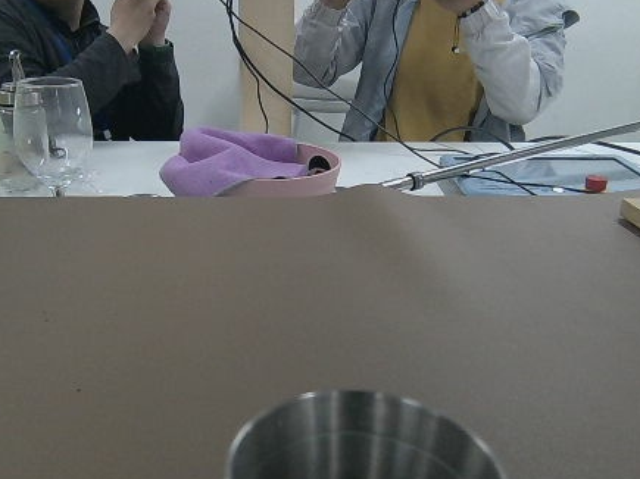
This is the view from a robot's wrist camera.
Input: is the spot at column 290, row 356 nearer to camera compared to the spot at column 500, row 58
(A) Yes (B) No
Output: A
Input: is the spot at column 406, row 34 nearer to camera compared to the spot at column 450, row 368
(A) Yes (B) No
Output: B
Input: is the spot at column 540, row 322 nearer to camera compared to the spot at column 334, row 199
(A) No (B) Yes
Output: B
Input: what depth is the spot at column 424, row 441 at
(A) 32 mm (B) 126 mm (C) 16 mm (D) 64 mm
Output: B
Input: Compute the norm of the vector from the spot at column 424, row 441 to the spot at column 290, row 356.
(A) 59 mm (B) 255 mm (C) 123 mm (D) 529 mm
Output: B
